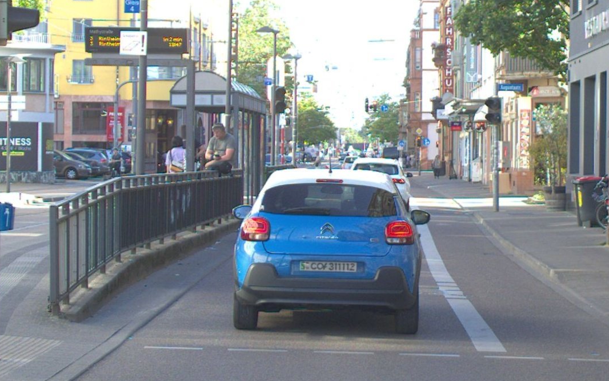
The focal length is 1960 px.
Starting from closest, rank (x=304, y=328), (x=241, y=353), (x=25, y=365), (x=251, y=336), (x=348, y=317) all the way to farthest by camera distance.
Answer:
(x=25, y=365) → (x=241, y=353) → (x=251, y=336) → (x=304, y=328) → (x=348, y=317)

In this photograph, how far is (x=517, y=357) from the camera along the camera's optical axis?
15.1 m

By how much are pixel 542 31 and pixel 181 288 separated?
39.8 metres

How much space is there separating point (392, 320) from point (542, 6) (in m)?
42.5

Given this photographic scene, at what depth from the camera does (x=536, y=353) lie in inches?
619

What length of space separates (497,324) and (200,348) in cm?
391

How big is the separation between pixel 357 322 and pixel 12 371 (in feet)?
19.8

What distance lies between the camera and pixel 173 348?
15048 mm

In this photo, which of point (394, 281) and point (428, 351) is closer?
point (428, 351)

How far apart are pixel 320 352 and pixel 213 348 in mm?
845

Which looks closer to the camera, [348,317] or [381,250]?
[381,250]

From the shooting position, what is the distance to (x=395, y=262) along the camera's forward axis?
16923 mm

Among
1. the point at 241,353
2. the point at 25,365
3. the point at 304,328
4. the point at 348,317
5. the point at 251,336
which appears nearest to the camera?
the point at 25,365

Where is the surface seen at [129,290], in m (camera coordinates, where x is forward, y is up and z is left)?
(19.91, -1.01, 1.78)

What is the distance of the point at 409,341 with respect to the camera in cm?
1625

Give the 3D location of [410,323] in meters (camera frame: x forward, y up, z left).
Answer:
(18.25, -1.23, -0.99)

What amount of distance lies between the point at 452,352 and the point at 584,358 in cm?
103

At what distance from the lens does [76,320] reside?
661 inches

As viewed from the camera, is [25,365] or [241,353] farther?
[241,353]

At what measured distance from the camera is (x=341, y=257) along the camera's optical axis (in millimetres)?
16895

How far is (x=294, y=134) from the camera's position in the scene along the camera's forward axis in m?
53.5

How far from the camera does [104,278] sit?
19135 mm

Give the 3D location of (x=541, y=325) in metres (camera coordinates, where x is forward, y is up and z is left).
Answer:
(18.42, -1.26, -2.24)
